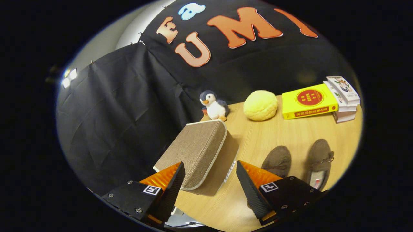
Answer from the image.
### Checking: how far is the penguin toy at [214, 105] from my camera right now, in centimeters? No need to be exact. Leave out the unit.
60

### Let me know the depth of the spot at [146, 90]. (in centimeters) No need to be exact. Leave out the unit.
82

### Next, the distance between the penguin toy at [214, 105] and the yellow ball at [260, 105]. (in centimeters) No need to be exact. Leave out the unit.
28

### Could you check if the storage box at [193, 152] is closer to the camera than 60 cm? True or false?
True

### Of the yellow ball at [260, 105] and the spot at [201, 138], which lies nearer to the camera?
spot at [201, 138]

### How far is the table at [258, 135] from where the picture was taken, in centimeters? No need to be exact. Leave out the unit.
41

